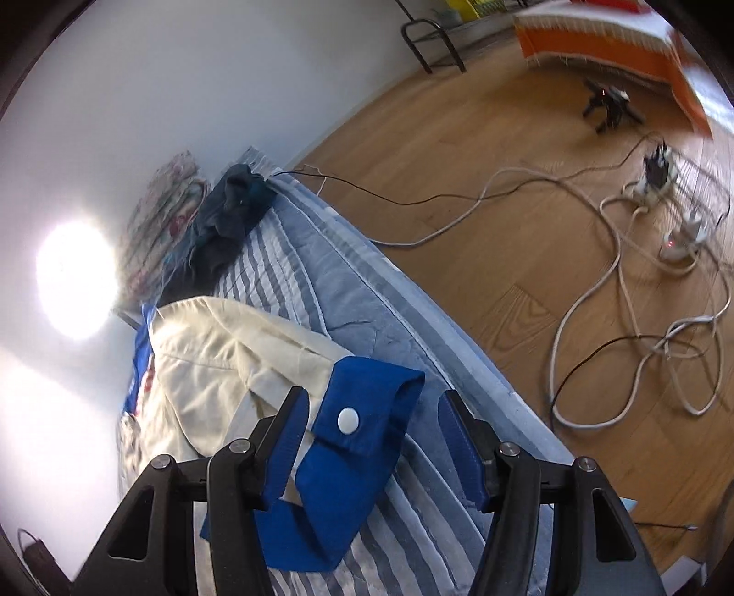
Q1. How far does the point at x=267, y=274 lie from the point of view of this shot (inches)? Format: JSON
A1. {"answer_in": 13.2}

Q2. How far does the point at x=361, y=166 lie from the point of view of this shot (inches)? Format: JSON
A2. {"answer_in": 43.7}

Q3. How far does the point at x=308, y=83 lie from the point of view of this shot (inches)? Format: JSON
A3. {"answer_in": 51.1}

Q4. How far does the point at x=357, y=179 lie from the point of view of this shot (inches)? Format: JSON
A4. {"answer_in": 41.9}

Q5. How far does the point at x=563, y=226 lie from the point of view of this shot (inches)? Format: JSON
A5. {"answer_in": 19.3}

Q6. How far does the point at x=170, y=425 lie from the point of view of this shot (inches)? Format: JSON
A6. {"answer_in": 12.9}

